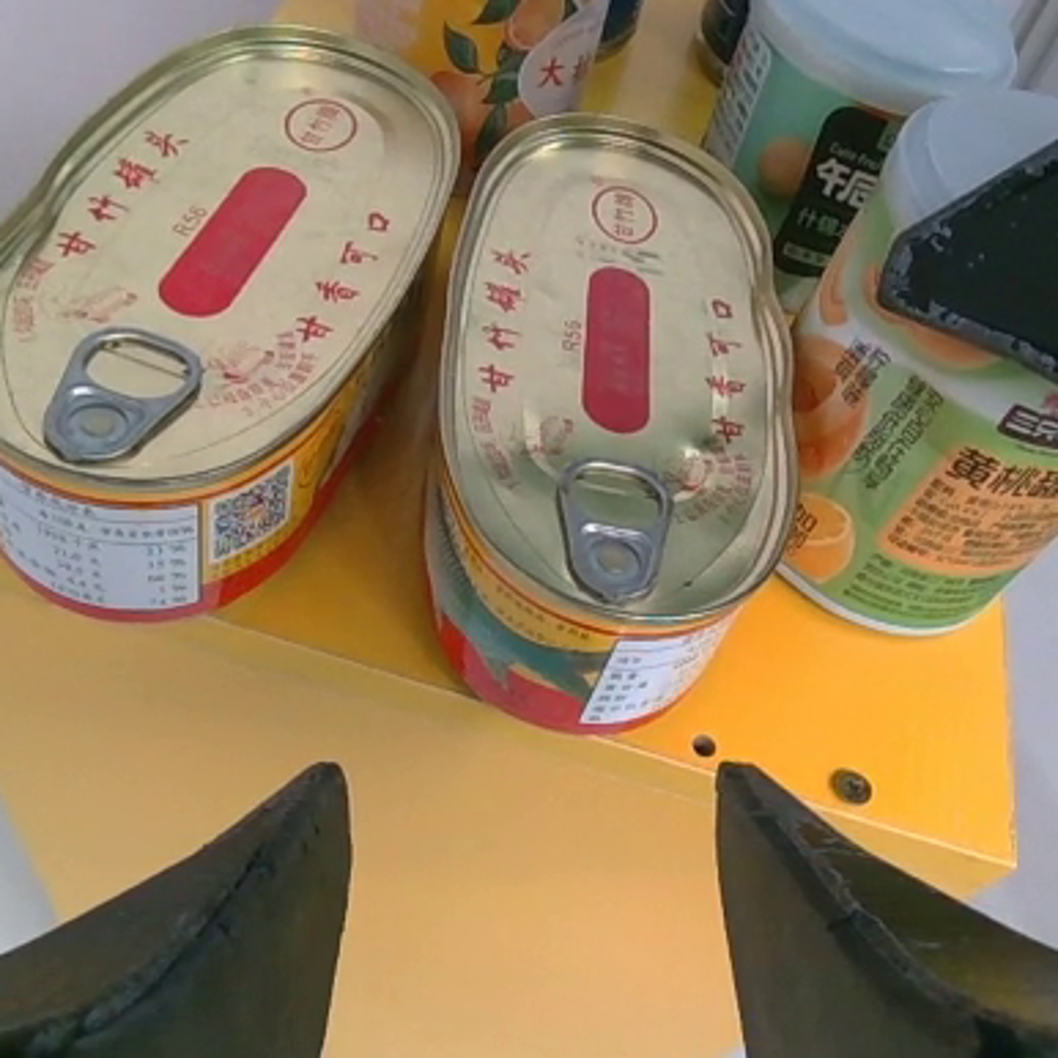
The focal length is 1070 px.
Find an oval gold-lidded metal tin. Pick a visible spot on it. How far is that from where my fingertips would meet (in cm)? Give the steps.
Where the fingertips would meet: pixel (529, 793), depth ≈ 14.9 cm
Oval gold-lidded metal tin: pixel (612, 472), depth ≈ 19.7 cm
Forward = object depth - fingertip depth = 19.7 - 14.9 = 4.8 cm
Right of the fingertips ≈ 1.5 cm
Down from the fingertips ≈ -5.3 cm
Distance = √(forward² + right² + down²) = √(4.8² + 1.5² + (-5.3)²) = 7.3 cm
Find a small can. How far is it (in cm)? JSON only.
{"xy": [949, 459], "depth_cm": 19.7}
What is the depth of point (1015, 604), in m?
0.75
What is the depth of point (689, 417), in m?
0.21
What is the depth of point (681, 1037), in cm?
34.7
